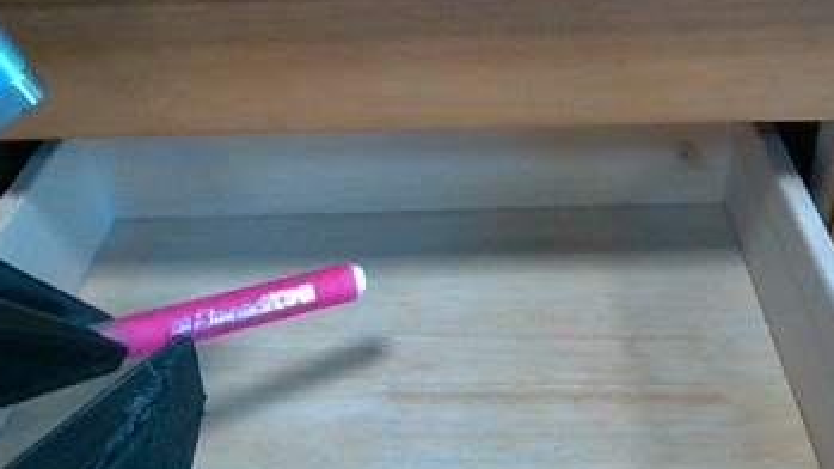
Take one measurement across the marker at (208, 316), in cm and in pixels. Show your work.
True span ≈ 9.5 cm
Opposite edges: (116, 341), (363, 276)
Span in the image = √((363 − 116)² + (341 − 276)²) = 255 px
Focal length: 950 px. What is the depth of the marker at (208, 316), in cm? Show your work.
Depth = focal length × true span / span in the image = 950 × 9.5 / 255 = 35.4 cm
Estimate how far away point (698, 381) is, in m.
0.410
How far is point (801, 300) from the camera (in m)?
0.392
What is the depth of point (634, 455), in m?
0.378
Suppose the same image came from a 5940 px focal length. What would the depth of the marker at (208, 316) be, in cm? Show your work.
Depth = focal length × true span / span in the image = 5940 × 9.5 / 255 = 221.3 cm
